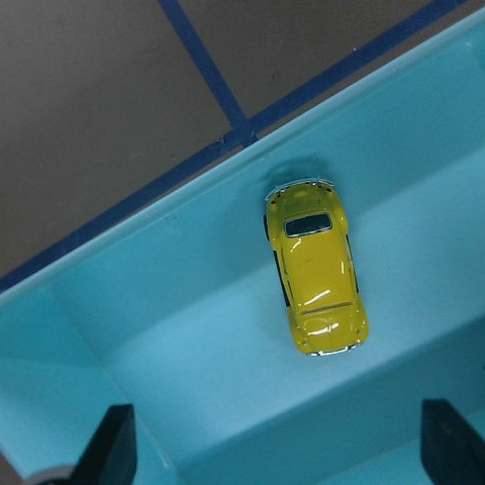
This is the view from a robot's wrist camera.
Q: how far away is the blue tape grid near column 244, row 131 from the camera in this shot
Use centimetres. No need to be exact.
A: 28 cm.
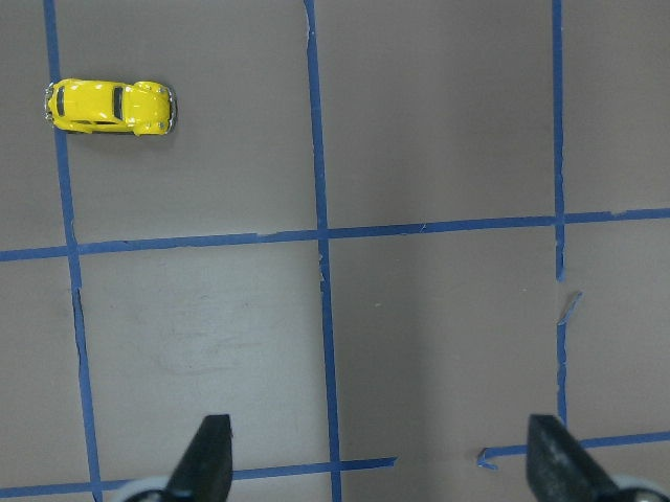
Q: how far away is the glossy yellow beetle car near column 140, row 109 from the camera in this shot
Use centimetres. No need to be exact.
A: 43 cm.
